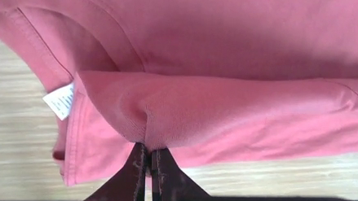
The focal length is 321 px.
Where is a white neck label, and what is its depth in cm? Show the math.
Pixel: (61, 100)
Endpoints: (57, 89), (68, 113)
Span in pixels = sqrt((68 - 57)^2 + (113 - 89)^2) = 26 px
Real span: about 2.4 cm
Depth = focal length * real span / span in pixels = 321 * 2.4 / 26 = 29.6 cm
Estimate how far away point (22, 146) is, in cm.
31.1
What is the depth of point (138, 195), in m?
0.083
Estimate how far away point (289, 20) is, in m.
0.234
